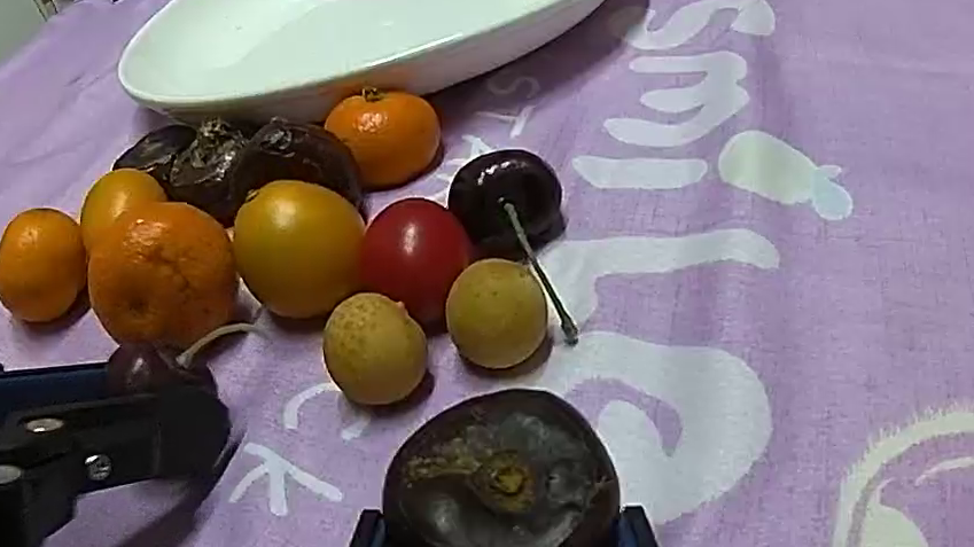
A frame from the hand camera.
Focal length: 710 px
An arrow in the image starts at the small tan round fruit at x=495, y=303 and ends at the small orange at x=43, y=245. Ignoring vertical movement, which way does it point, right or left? left
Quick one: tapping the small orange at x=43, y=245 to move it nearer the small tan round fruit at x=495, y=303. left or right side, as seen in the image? left
